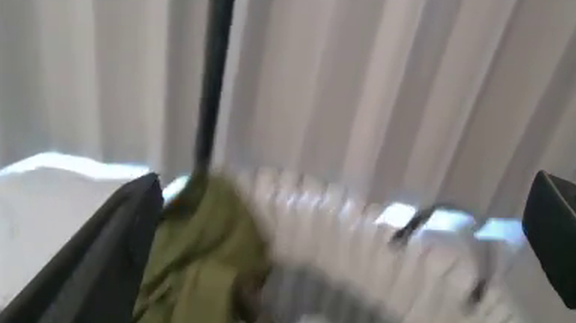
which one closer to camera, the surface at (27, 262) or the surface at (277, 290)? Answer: The surface at (277, 290)
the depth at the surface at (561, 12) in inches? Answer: 46.8 inches
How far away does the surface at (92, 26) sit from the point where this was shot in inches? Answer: 47.5 inches
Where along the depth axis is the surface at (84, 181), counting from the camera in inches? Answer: 52.7 inches
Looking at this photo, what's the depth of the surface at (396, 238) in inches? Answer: 25.6 inches
